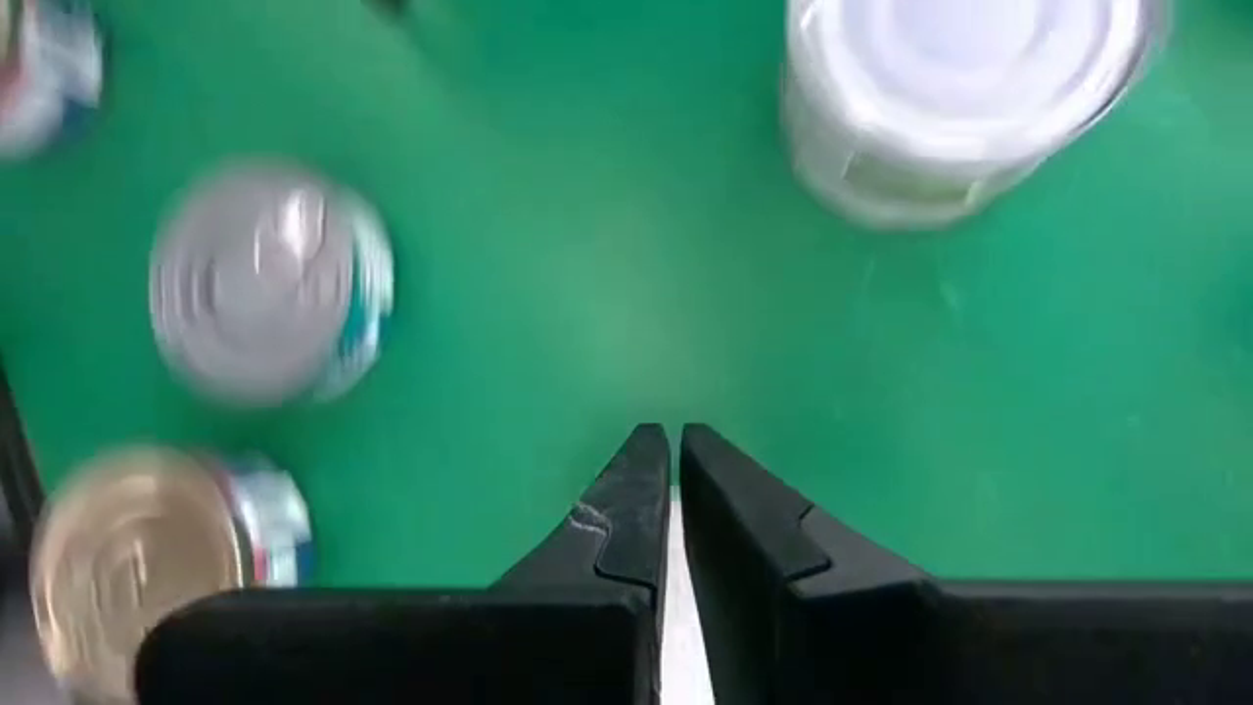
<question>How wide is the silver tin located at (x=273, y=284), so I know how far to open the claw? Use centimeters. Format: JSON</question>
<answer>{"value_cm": 9.5}</answer>
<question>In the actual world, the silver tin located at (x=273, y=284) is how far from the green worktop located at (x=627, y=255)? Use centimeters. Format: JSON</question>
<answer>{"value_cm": 13.8}</answer>
